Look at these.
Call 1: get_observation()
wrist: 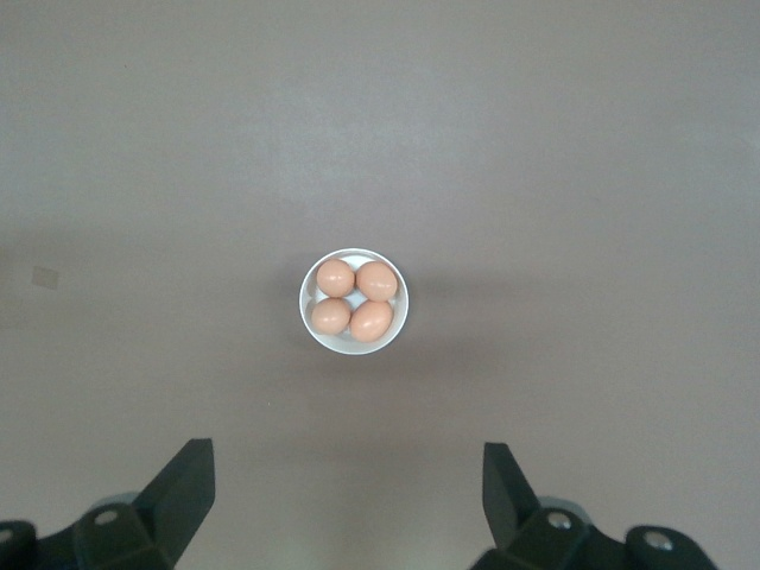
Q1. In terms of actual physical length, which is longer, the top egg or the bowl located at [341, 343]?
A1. the bowl

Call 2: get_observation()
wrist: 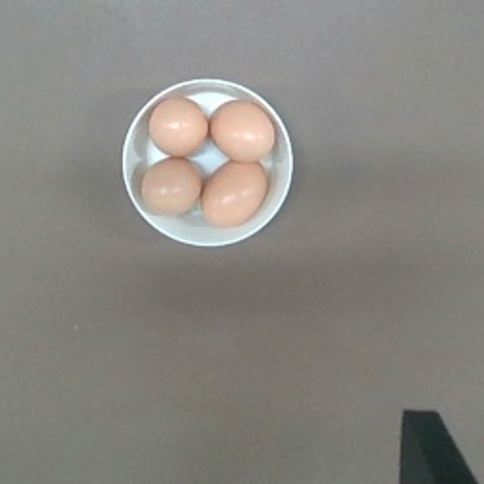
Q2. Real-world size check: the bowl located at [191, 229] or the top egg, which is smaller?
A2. the top egg

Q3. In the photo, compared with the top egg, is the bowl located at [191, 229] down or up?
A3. down

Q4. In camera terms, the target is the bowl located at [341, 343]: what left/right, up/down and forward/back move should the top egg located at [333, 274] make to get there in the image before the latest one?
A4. right: 0.5 cm, down: 7.8 cm, forward: 2.4 cm

